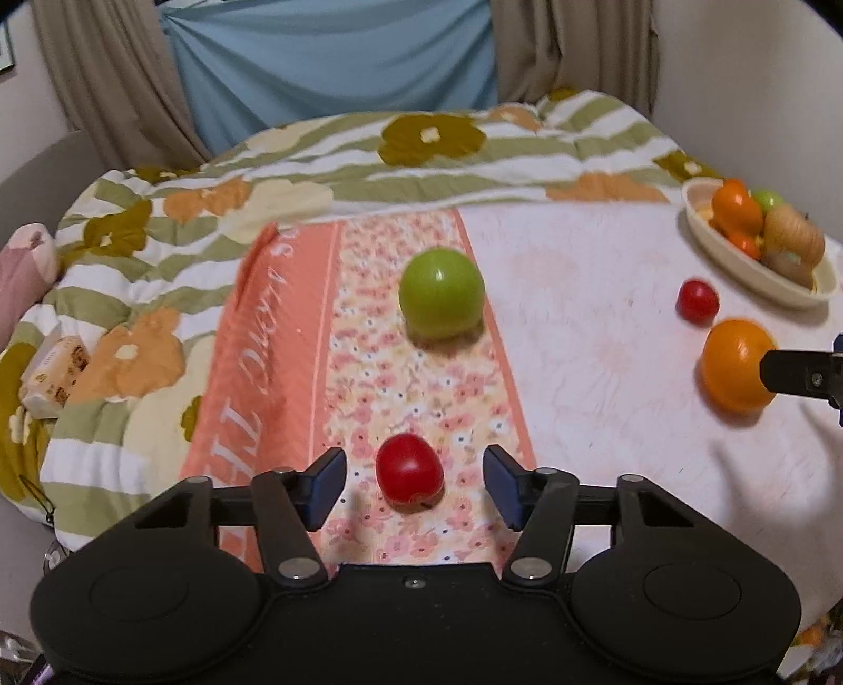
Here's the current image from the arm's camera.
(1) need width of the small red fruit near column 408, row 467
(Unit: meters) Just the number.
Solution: 0.029
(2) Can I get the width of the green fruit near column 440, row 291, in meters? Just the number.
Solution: 0.050
